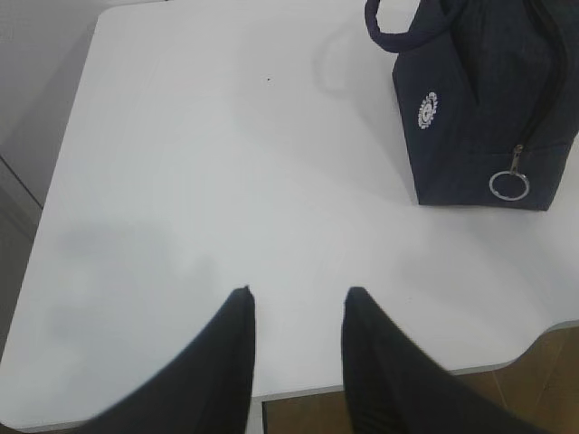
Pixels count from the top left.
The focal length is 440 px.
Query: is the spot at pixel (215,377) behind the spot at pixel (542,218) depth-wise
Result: no
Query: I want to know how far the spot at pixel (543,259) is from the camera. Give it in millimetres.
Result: 406
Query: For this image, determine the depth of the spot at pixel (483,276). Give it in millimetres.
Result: 399
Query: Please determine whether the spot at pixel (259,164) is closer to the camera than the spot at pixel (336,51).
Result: yes
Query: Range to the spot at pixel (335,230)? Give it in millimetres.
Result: 437
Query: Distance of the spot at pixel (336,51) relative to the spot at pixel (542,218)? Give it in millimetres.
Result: 331
